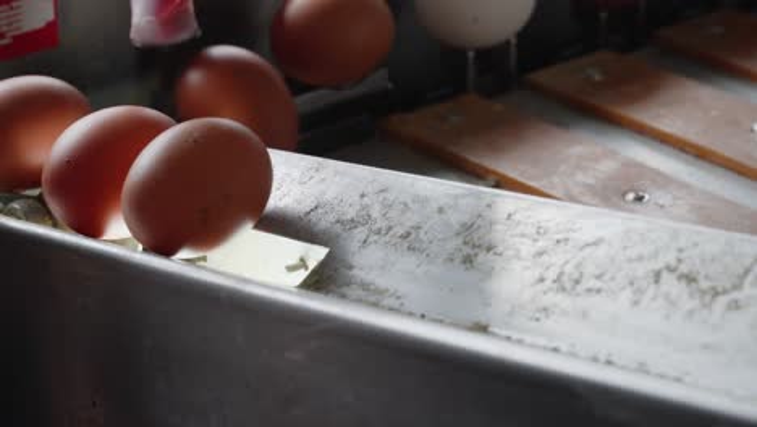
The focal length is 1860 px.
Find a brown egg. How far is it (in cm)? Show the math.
Location: (196, 186)
Edges: (130, 227), (262, 144)
Size in pixels = √((262 - 130)² + (227 - 144)²) = 156 px
Actual size ≈ 5.3 cm
Depth = focal length · actual size / size in pixels = 1860 · 5.3 / 156 = 63.2 cm
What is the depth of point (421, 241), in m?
0.638
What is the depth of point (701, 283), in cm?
59.0
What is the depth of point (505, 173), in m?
0.828
